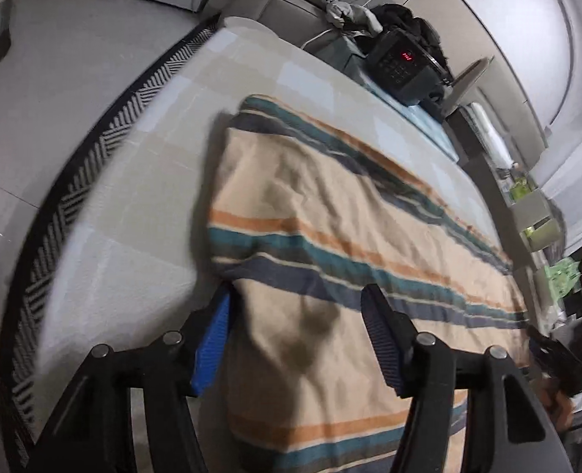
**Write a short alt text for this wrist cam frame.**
Black gripper fingers reach over a tan cloth with teal, orange and dark stripes on a pale table.

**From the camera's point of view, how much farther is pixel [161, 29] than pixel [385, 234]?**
75.3 centimeters.

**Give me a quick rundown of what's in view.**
A tan fabric item with orange, teal and dark stripes is spread on a pale tabletop, with black gripper fingers in front of it. Some dark equipment with a red display sits near the far edge, and part of a person's hand shows at the right.

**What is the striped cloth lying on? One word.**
Table

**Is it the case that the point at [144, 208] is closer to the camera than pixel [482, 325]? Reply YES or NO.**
YES.

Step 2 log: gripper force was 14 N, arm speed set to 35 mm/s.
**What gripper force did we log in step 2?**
14 N

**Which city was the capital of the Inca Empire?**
Cusco was the capital of the Inca Empire.

